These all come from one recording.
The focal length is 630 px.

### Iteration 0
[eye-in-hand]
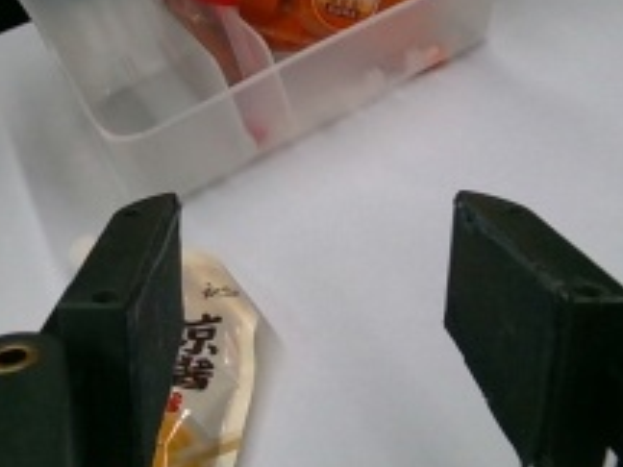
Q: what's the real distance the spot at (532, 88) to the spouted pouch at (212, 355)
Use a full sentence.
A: A straight line from the spot at (532, 88) to the spouted pouch at (212, 355) would be 20.7 centimeters long.

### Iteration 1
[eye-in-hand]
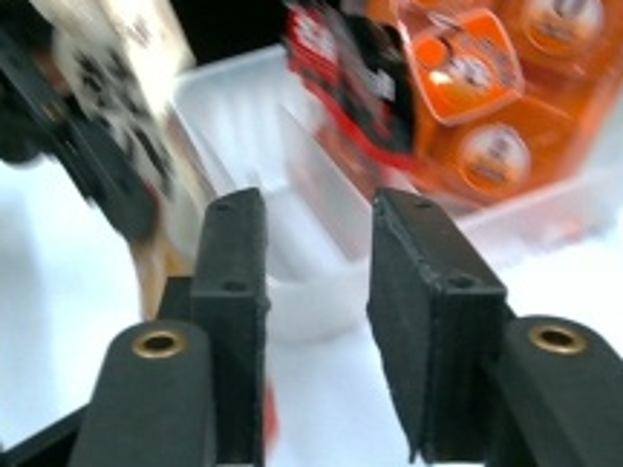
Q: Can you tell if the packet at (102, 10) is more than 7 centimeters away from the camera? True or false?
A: true
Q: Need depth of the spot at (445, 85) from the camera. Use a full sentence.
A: In camera coordinates, the spot at (445, 85) has a depth of 33.6 centimeters.
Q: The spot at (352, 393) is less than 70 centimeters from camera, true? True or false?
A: true
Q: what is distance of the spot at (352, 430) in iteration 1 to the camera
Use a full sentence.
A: The spot at (352, 430) in iteration 1 is at a depth of 28.1 centimeters.
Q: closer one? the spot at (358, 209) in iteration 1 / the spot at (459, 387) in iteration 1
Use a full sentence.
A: In the depth comparison of the spot at (358, 209) in iteration 1 and the spot at (459, 387) in iteration 1, the closer one is the spot at (459, 387) in iteration 1.
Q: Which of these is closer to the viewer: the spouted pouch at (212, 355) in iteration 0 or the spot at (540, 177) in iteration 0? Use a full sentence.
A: Of the spouted pouch at (212, 355) in iteration 0 and the spot at (540, 177) in iteration 0, the camera is closer to the spouted pouch at (212, 355) in iteration 0.
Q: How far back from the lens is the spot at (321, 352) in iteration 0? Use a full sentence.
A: The distance between the lens and the spot at (321, 352) in iteration 0 is 24.1 centimeters.
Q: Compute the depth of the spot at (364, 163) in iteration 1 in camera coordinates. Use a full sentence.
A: Judging by eye, the spot at (364, 163) in iteration 1 is 30.1 centimeters from the camera.
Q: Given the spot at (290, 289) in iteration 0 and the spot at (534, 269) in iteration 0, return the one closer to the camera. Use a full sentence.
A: The spot at (290, 289) in iteration 0 and the spot at (534, 269) in iteration 0 differ in depth, and the closer of them is the spot at (534, 269) in iteration 0.
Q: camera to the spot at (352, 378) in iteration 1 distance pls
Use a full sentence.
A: The distance between the lens and the spot at (352, 378) in iteration 1 is 30.0 centimeters.
